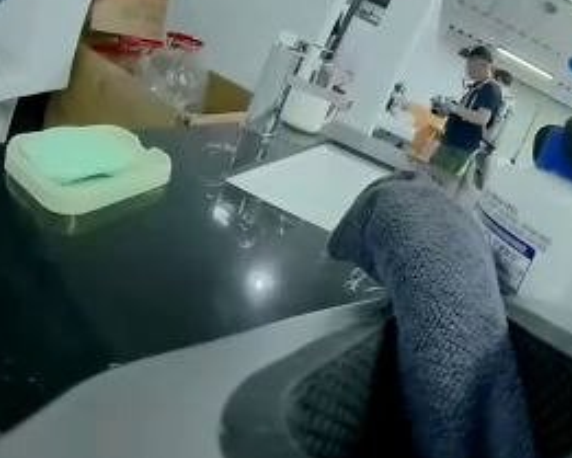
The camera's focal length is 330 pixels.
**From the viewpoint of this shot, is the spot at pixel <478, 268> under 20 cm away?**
yep

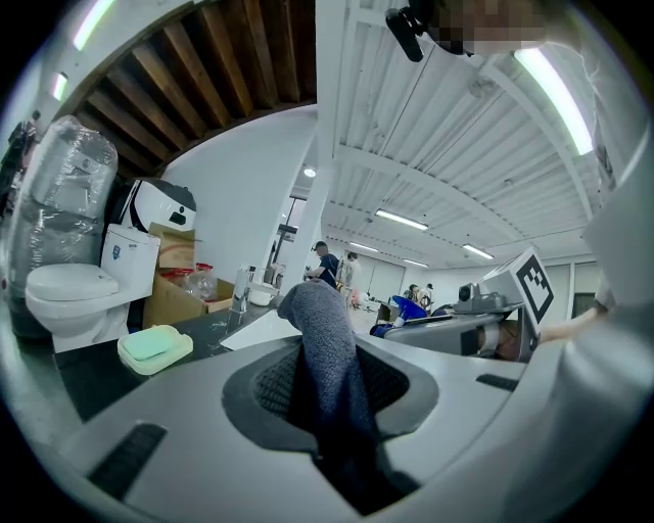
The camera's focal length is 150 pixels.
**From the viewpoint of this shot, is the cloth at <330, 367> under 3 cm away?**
nope

